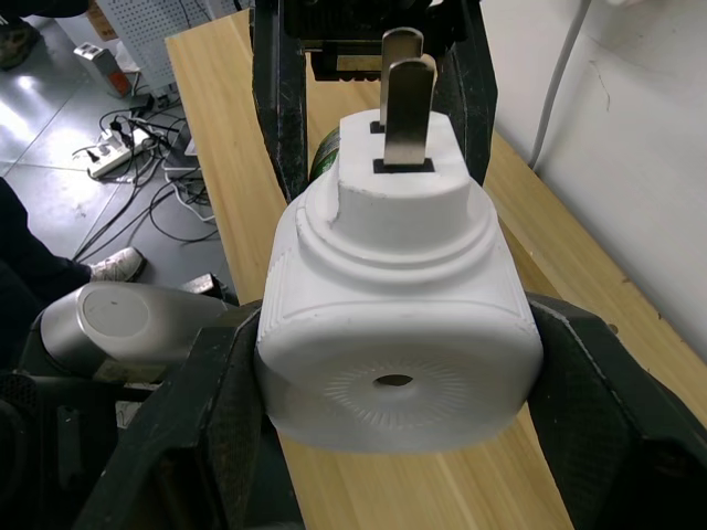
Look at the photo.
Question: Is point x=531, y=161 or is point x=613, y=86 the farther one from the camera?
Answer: point x=531, y=161

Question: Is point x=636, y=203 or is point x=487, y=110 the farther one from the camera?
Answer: point x=636, y=203

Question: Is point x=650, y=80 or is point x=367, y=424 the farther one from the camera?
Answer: point x=650, y=80

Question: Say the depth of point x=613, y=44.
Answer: 0.293 m

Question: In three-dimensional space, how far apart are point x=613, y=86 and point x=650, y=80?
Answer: 0.029 m

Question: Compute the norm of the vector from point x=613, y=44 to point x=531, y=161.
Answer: 0.138 m

